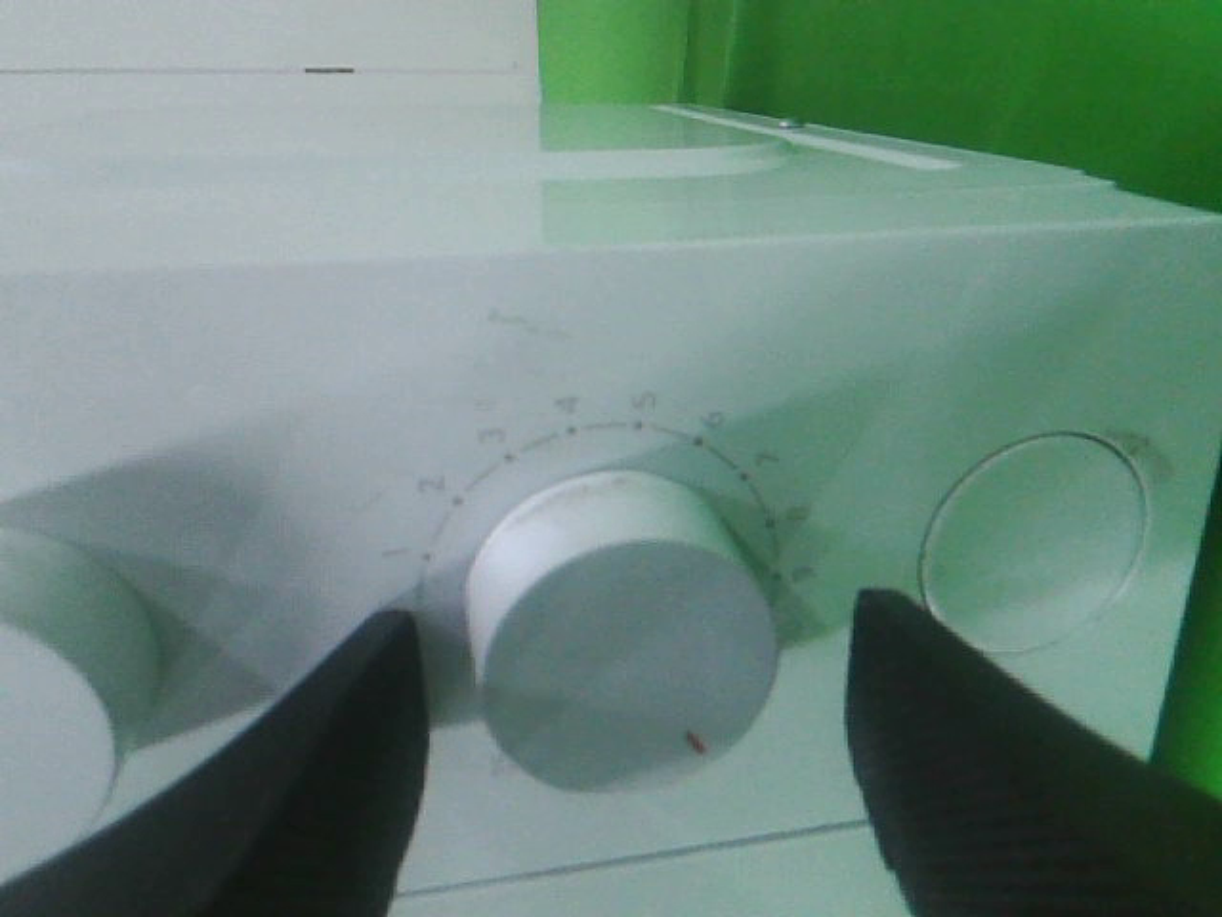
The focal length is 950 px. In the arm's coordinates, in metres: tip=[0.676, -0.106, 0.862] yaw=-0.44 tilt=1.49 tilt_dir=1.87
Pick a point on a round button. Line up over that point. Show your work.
Round button: pixel (1037, 541)
Spot straight below the gripper: (612, 672)
Gap right in the image ~ 0.002 m
Gap up in the image ~ 0.019 m
Image right, in the arm's axes = (cos(yaw), sin(yaw)) = (cos(-0.44), sin(-0.44)) = (0.905, -0.426)
Image up, in the arm's axes = (-sin(yaw), cos(yaw)) = (0.426, 0.905)
Move = gap right * image right + gap up * image up = 0.002 * (0.905, -0.426) + 0.019 * (0.426, 0.905) = (0.010, 0.016) m
New position = tip + move = (0.676, -0.106) + (0.010, 0.016) = (0.686, -0.090) m
Length of the move = sqrt(0.010**2 + 0.016**2) = 0.019 m
Lined up already (within 0.02 m)? 0.019 < 0.02, so yes
